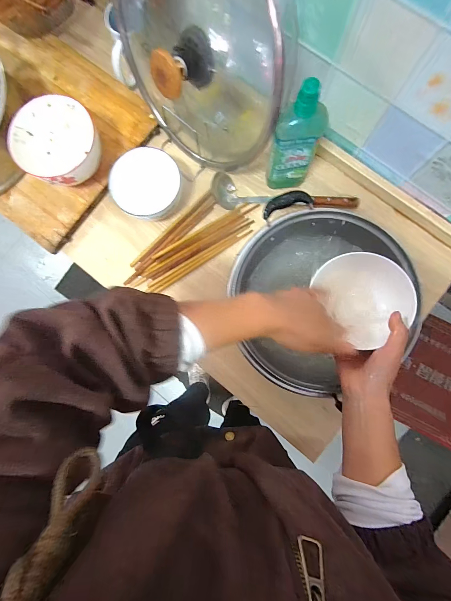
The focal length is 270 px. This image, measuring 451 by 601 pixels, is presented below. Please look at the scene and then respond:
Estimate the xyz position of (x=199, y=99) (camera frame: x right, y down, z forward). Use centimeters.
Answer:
(-4.9, -37.3, 51.1)

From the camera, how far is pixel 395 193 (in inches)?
20.04

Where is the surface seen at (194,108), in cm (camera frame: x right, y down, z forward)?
(-6.0, -36.2, 51.9)

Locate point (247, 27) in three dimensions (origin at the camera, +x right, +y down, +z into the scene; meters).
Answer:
(0.038, -0.478, 0.485)

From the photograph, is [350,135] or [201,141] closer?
[350,135]

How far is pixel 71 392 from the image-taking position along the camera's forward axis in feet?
0.500

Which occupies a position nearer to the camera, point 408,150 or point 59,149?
point 408,150

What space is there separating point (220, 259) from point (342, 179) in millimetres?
286

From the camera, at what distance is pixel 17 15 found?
47.7 cm

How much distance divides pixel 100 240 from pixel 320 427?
55.4 centimetres

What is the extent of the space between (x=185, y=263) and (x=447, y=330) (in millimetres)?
1306

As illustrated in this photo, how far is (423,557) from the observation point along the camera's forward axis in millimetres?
253

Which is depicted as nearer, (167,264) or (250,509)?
(250,509)

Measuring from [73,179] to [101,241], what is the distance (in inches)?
4.69

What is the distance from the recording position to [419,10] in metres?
0.305

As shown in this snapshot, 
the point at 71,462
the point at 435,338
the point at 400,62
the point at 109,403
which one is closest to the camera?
the point at 71,462

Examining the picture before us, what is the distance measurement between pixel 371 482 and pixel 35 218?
26.79 inches

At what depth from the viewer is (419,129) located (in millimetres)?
399

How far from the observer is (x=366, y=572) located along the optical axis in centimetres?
14.9

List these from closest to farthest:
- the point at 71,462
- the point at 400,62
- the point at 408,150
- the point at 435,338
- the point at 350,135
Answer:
the point at 71,462 → the point at 400,62 → the point at 408,150 → the point at 350,135 → the point at 435,338

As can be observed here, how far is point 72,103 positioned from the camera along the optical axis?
484mm

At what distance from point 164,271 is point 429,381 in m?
1.242

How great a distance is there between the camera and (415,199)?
498 mm
